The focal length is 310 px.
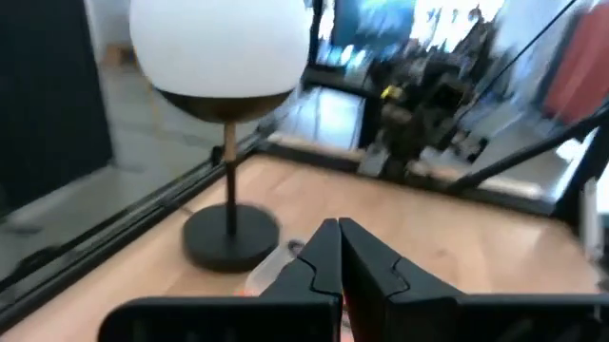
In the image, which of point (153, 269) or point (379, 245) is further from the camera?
point (153, 269)

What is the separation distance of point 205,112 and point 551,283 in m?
0.572

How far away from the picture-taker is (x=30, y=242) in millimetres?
1581

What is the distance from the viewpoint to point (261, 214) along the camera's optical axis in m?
0.534

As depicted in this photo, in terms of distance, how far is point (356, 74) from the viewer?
1.273m

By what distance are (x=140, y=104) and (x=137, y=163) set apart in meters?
1.756

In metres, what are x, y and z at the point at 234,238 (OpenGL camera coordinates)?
(-0.110, -0.099, -0.469)

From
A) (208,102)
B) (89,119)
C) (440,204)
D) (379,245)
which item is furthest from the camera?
(89,119)

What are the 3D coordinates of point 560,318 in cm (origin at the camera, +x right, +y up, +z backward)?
(3.0, -1.7, -3.6)

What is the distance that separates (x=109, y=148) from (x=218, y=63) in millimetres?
2505

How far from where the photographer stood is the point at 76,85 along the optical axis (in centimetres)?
202.8

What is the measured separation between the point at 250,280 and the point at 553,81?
4.204 metres

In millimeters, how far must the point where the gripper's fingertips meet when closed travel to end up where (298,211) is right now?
495

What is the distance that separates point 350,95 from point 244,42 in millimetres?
936

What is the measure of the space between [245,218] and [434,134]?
33.3cm

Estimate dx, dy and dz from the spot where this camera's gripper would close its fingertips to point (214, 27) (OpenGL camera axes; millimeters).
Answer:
(-96, 156, -176)

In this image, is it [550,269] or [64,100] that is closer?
[550,269]

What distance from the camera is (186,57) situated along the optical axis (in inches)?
11.56

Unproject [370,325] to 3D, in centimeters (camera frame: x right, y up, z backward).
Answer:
(1.5, -3.5, -7.1)

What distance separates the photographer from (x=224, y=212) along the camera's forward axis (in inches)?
20.84

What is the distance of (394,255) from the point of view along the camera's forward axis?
0.251 ft

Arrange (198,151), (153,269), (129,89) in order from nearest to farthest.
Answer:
(153,269)
(198,151)
(129,89)

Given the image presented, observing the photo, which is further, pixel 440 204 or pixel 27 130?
pixel 27 130

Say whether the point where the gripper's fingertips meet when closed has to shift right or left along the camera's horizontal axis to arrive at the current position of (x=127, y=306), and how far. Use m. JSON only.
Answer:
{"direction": "left", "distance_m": 0.031}

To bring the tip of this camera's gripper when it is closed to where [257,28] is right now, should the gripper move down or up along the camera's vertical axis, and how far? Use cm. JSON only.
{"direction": "up", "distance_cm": 15.8}

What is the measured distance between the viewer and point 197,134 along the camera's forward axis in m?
3.138

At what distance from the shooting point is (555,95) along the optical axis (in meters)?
3.350
